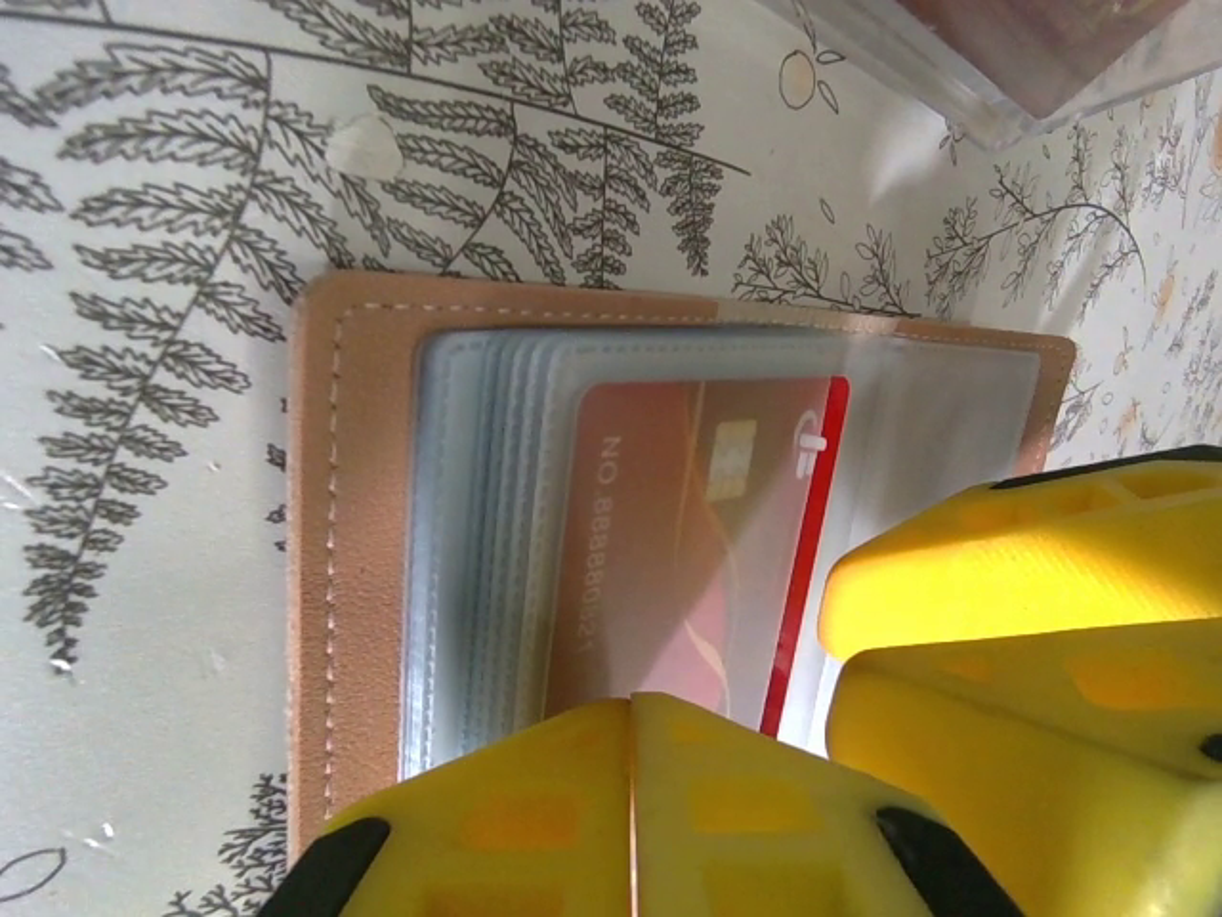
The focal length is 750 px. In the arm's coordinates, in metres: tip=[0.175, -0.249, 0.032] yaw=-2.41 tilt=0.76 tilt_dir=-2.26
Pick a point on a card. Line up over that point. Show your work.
Card: pixel (697, 526)
Where the gripper would land: (539, 666)
Gap right in the image ≈ 0.015 m
Gap up in the image ≈ 0.023 m
Image right, in the arm's axes = (cos(yaw), sin(yaw)) = (cos(-2.41), sin(-2.41)) = (-0.744, -0.668)
Image up, in the arm's axes = (-sin(yaw), cos(yaw)) = (0.668, -0.744)
Move = gap right × image right + gap up × image up = 0.015 × (-0.744, -0.668) + 0.023 × (0.668, -0.744) = (0.004, -0.027) m
Goal = tip + move = (0.175, -0.249) + (0.004, -0.027) = (0.179, -0.276) m
Length of the move = √(0.004² + (-0.027)²) = 0.027 m
Lined up before moving (within 0.02 m)? 0.027 ≥ 0.02, so no
